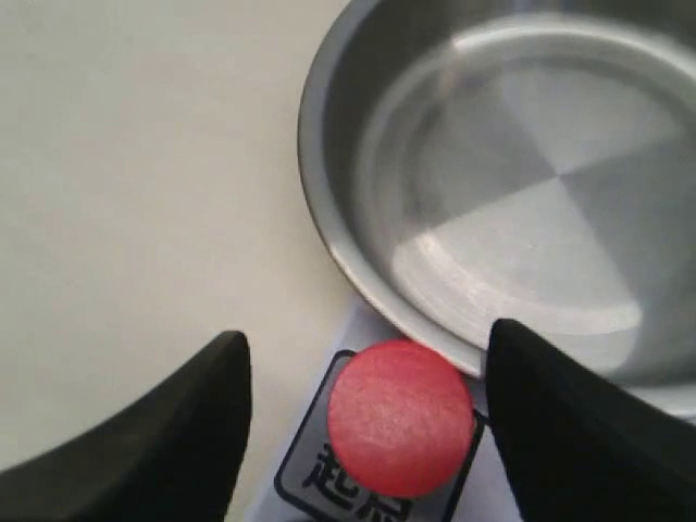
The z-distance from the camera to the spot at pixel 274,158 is 22.3 cm.
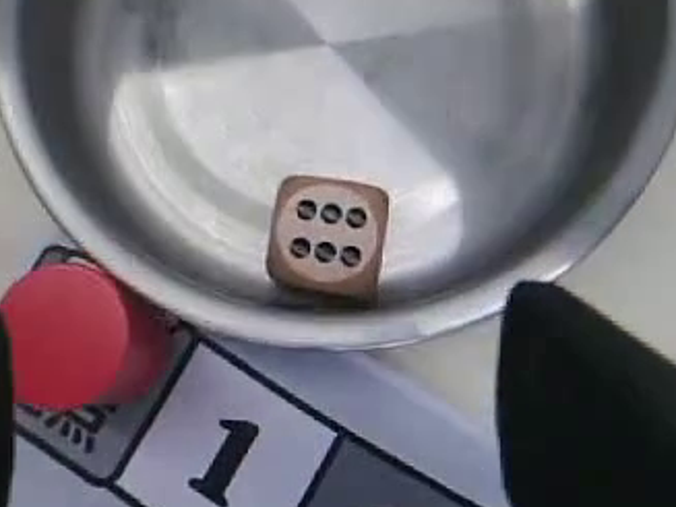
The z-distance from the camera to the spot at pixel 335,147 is 29.3 cm.
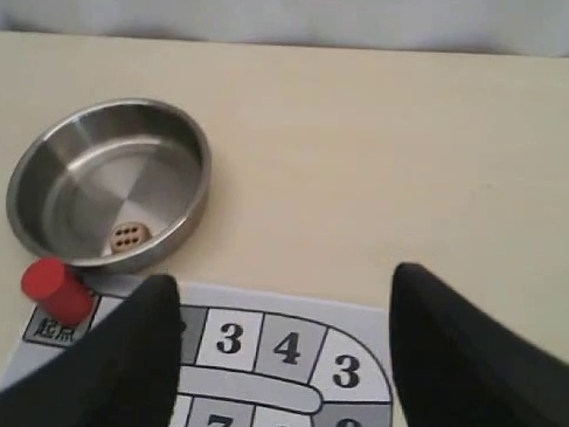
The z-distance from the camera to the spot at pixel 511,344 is 8.5 cm.
